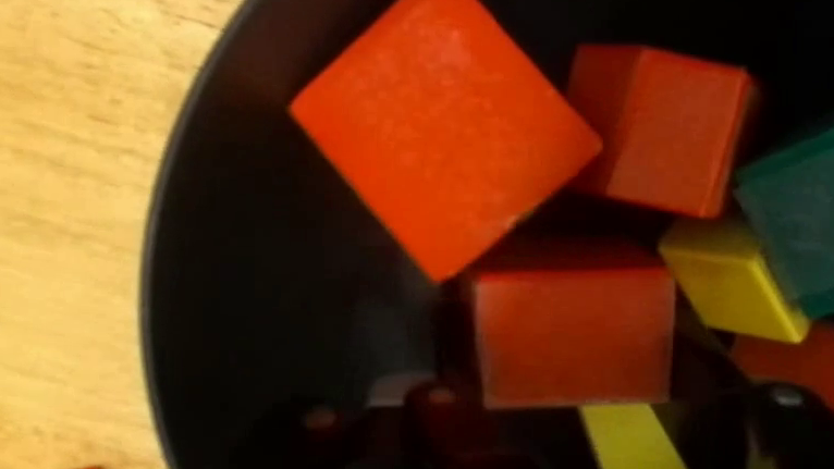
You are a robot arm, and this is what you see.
<question>A bar sliding in from the left side of the image would reach which one last, the red block at (663, 100) or the orange block at (436, 116)?</question>
<answer>the red block</answer>
<question>With a horizontal ruler's zero at the left edge of the photo, which has the larger reading, the red block at (663, 100) or the orange block at (436, 116)?</question>
<answer>the red block</answer>
